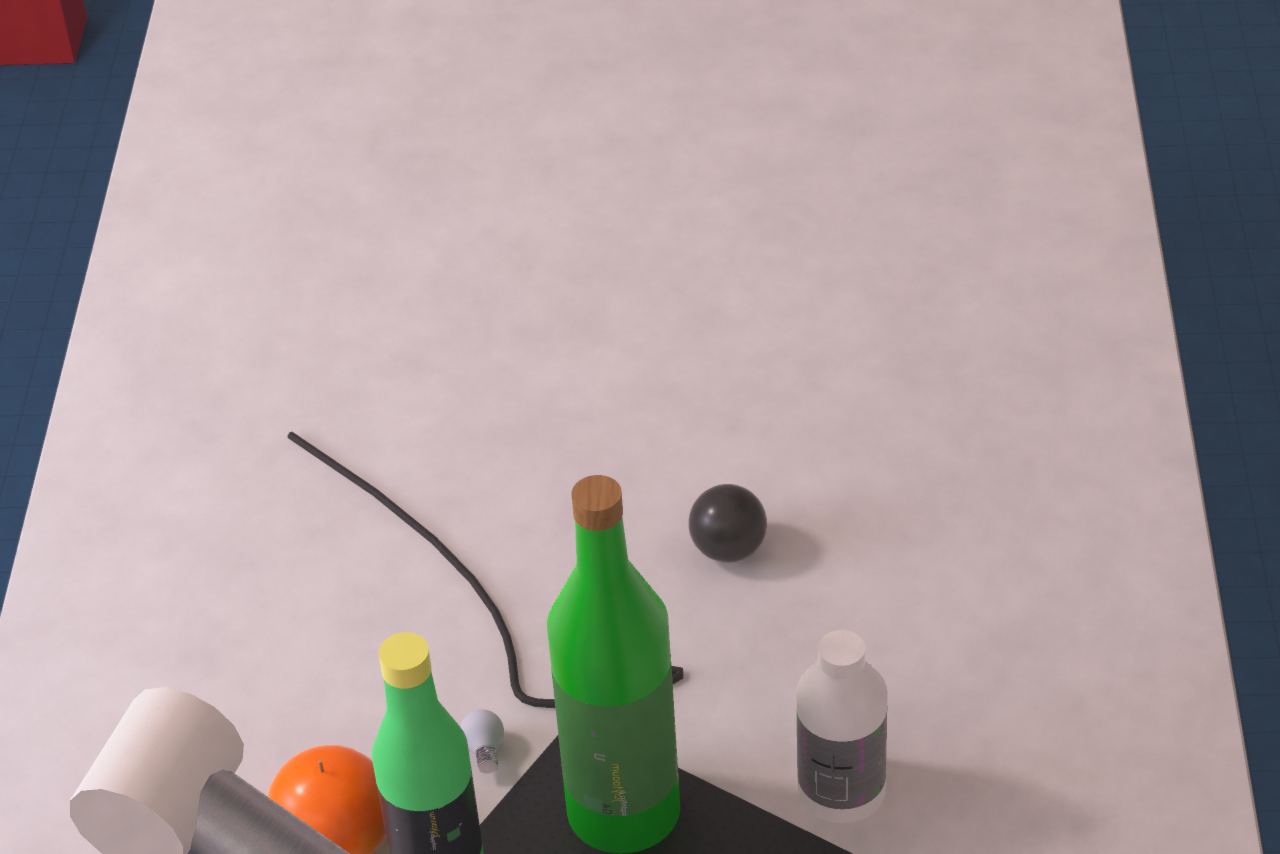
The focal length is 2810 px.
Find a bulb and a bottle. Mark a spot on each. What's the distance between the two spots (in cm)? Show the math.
Bulb: at (483, 737), depth ~ 189.6 cm
Bottle: at (841, 732), depth ~ 179.5 cm
Gap across the image ~ 23.5 cm
Depth gap = 189.6 - 179.5 = 10.1 cm
Total distance = sqrt(gap across the image**2 + depth gap**2) = sqrt(23.5**2 + 10.1**2) = 25.6 cm
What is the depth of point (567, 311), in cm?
223.9
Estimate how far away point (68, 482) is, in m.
2.128
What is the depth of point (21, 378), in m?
3.299
